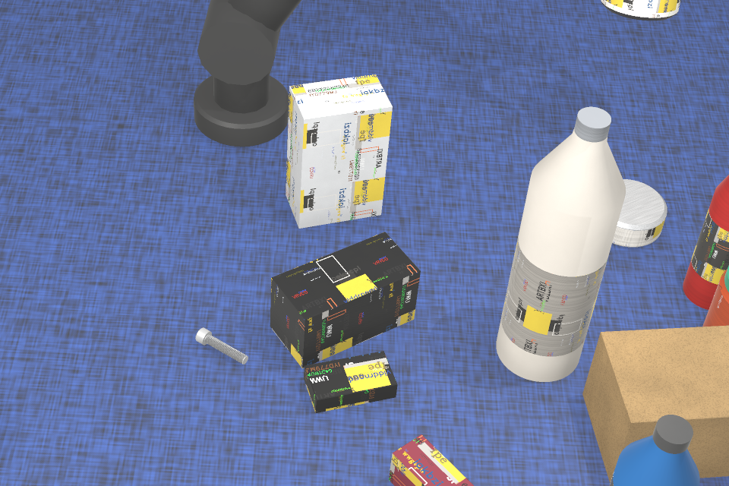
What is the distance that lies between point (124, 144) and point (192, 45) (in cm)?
21.3

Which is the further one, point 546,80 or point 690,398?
point 546,80

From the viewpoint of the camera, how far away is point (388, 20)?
1.77m

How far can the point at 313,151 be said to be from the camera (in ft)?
4.58

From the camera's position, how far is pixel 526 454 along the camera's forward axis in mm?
1270

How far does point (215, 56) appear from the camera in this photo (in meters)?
1.48

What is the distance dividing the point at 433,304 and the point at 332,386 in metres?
0.17

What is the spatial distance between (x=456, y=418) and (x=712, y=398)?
248 millimetres

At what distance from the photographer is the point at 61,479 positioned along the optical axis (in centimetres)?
121.4

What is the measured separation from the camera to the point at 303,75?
1.68 metres

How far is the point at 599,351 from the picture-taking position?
126.8 centimetres

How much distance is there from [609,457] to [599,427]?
0.04 meters

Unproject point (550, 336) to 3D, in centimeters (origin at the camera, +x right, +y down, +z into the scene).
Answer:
(18.3, 9.1, 128.7)

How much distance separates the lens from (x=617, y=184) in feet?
3.88

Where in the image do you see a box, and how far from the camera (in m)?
[337,149], 1.407 m

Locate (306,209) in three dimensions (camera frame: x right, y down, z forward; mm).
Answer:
(-65, -37, 1455)

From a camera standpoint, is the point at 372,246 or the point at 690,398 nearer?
the point at 690,398

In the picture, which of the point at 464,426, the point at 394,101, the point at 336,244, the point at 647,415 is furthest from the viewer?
the point at 394,101
